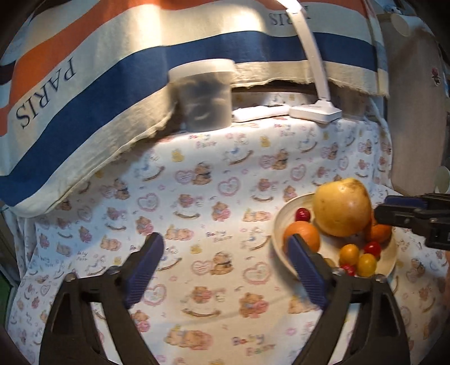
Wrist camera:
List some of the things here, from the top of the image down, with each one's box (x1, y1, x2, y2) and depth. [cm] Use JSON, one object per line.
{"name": "translucent plastic bucket", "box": [169, 59, 236, 132], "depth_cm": 21.2}
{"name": "round plate", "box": [272, 193, 397, 277], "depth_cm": 19.3}
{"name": "red cherry tomato", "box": [295, 207, 311, 222], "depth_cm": 24.0}
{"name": "orange fruit", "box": [283, 221, 320, 253], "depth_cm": 17.1}
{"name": "yellow cherry tomato", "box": [339, 244, 359, 266], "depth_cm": 15.2}
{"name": "red cherry tomato", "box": [340, 264, 356, 276], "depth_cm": 13.7}

